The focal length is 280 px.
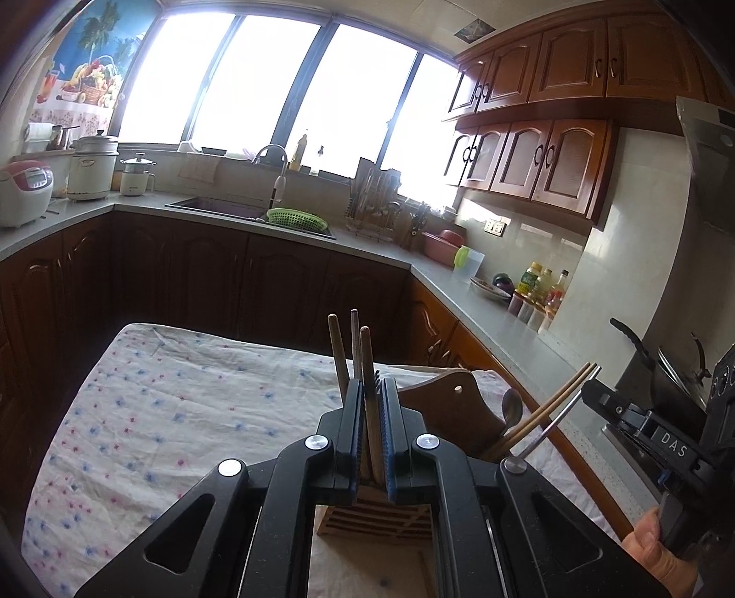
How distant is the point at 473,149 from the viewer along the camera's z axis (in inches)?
60.47

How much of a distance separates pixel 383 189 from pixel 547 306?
119.2 centimetres

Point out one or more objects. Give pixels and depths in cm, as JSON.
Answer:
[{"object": "wooden holder", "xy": [441, 400], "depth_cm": 21.9}]

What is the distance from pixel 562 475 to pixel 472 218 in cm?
173.2

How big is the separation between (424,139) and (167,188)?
6.319 ft

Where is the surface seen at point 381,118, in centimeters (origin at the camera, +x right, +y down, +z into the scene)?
(6.8, -150.2, 188.2)

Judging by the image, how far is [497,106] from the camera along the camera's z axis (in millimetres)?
1141

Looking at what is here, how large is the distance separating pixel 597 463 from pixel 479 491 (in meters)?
0.551

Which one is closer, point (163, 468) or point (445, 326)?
point (163, 468)

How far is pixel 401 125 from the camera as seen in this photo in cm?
191.1

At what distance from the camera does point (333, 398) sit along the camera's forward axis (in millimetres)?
416

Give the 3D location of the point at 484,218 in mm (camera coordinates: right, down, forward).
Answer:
(721, -598, 1684)

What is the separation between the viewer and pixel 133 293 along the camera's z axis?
40.64 inches

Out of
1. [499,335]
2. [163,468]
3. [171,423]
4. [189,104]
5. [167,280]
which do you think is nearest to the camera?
[163,468]

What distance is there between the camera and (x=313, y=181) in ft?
5.262

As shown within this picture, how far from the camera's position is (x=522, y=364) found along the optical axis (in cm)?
68.3

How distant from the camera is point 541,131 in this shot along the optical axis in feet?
3.202

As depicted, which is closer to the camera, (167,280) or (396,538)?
(396,538)
